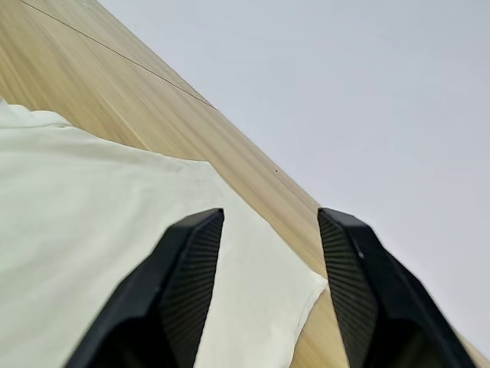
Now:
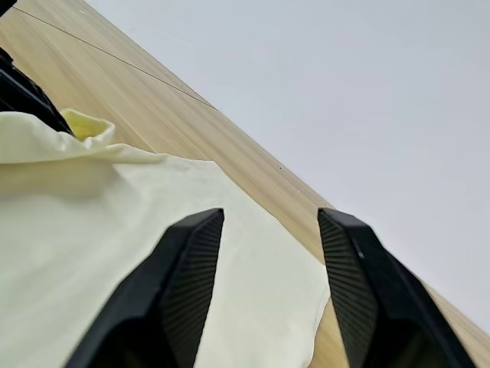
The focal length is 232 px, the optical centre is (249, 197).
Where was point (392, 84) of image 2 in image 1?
[388, 95]
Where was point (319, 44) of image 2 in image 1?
[319, 51]
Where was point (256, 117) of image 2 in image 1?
[254, 120]
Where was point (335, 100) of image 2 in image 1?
[332, 107]
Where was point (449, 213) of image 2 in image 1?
[438, 224]
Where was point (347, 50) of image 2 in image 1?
[346, 59]
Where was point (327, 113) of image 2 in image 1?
[323, 120]
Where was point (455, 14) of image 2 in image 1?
[453, 28]
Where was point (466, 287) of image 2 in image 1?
[451, 298]
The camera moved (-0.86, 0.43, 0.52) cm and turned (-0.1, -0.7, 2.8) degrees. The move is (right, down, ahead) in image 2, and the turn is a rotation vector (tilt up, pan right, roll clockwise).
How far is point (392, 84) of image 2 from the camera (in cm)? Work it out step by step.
Match in image 1: (388, 95)
Lens distortion: small
Corrected for the turn = (388, 95) rotated by (0.1, 0.7, -2.8) degrees = (387, 87)
Shift in x = 387 - 392 = -5 px, too small to triangulate
Depth: about 54.1 cm
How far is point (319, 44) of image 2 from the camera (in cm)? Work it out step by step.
Match in image 1: (319, 51)
Lens distortion: small
Corrected for the turn = (319, 51) rotated by (0.1, 0.7, -2.8) degrees = (315, 47)
Shift in x = 315 - 319 = -4 px, too small to triangulate
Depth: about 59.7 cm
